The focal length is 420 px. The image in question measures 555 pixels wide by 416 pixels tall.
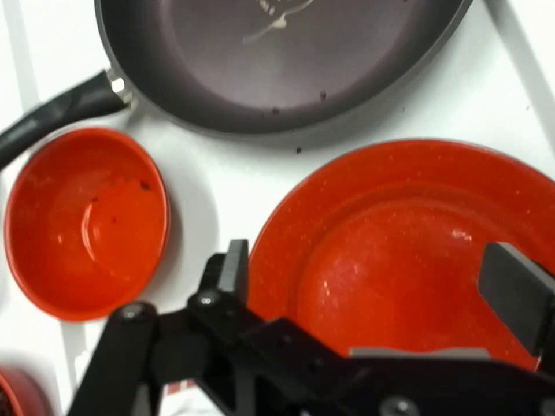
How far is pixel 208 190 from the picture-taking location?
0.367 metres

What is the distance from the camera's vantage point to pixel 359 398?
7.3cm

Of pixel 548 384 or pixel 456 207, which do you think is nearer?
pixel 548 384

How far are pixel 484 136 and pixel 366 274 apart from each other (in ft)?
0.444

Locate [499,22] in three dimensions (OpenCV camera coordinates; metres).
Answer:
(0.173, -0.145, 0.328)

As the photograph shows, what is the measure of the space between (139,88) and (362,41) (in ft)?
0.579

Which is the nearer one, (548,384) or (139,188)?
(548,384)

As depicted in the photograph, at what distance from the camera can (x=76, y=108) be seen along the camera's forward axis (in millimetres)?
345

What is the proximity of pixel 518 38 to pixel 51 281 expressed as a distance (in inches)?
16.56

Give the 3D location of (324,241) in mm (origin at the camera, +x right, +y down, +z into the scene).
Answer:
(37, 26, 329)

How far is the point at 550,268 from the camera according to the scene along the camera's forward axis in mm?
281

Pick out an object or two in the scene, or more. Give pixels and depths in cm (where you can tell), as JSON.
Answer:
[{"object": "red plate", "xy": [404, 230], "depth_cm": 31.5}, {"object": "towel", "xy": [187, 401]}]

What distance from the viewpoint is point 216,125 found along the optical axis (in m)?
0.328

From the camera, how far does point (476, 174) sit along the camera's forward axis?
295mm

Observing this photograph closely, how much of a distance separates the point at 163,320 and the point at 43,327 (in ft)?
1.175

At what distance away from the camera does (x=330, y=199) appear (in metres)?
0.322

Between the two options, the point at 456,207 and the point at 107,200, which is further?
the point at 107,200

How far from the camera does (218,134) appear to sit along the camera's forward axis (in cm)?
30.4
